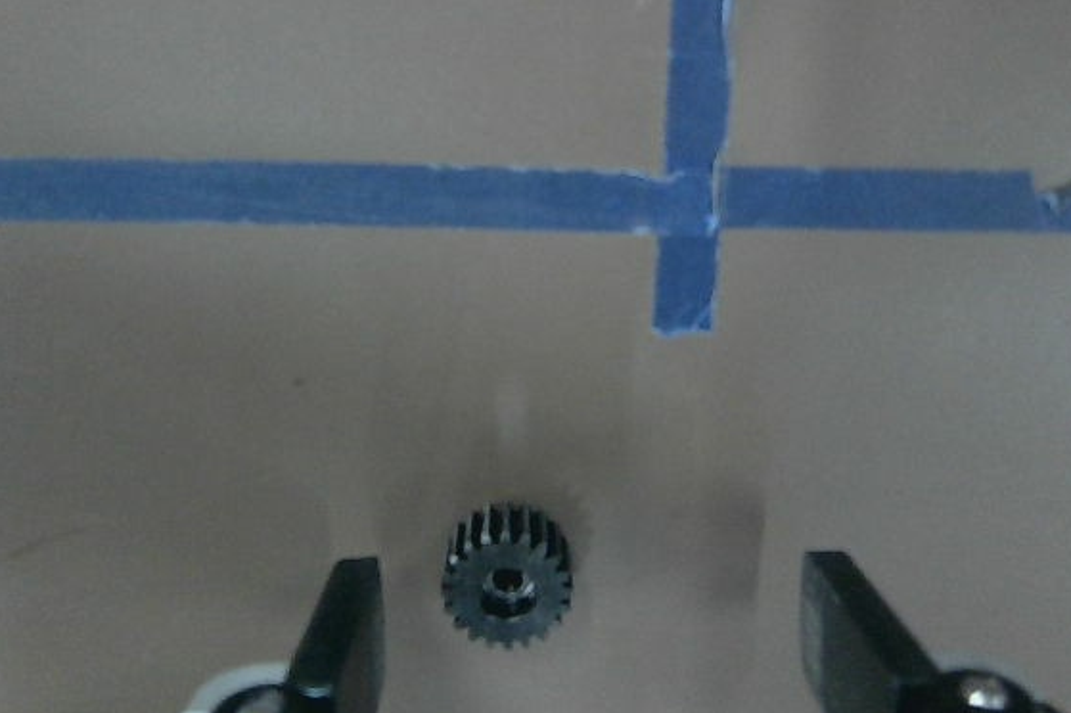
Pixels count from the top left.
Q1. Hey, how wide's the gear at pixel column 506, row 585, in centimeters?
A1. Roughly 2.0 cm

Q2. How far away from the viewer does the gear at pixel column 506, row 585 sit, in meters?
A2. Roughly 0.149 m

